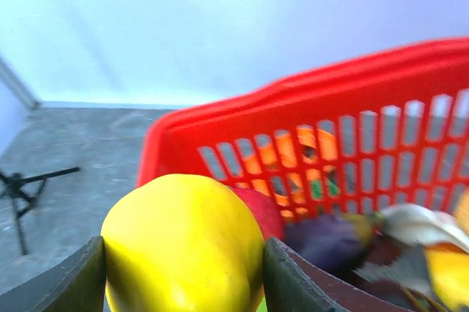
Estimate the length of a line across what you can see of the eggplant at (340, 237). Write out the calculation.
Real size ≈ 5.8 cm
Endpoints: (307, 220), (366, 251)
Size in pixels = sqrt((366 - 307)^2 + (251 - 220)^2) = 67 px
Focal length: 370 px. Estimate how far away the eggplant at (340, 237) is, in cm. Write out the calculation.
Depth = focal length * real size / size in pixels = 370 * 5.8 / 67 = 32.0 cm
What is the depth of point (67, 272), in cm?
10.4
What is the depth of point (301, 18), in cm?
48.7
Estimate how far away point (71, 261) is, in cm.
11.4
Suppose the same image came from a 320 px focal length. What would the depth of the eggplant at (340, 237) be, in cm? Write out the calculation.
Depth = focal length * real size / size in pixels = 320 * 5.8 / 67 = 27.7 cm
